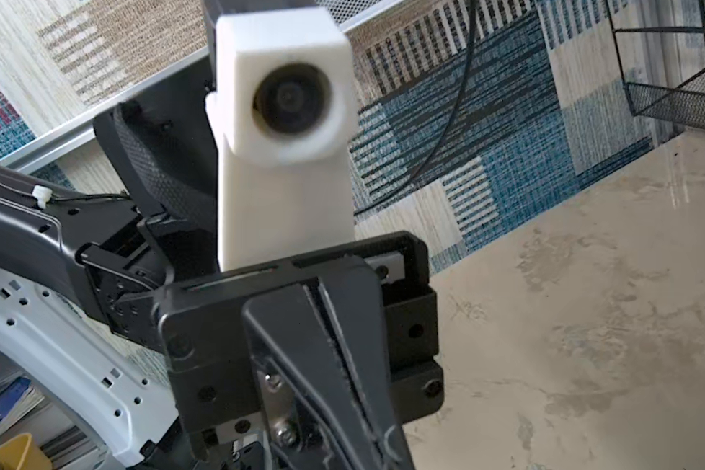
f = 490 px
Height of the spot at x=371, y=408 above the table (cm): 29.3
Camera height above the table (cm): 37.5
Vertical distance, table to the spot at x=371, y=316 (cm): 29.9
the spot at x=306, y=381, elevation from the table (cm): 30.1
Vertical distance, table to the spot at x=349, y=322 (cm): 30.1
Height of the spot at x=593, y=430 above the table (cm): 0.0
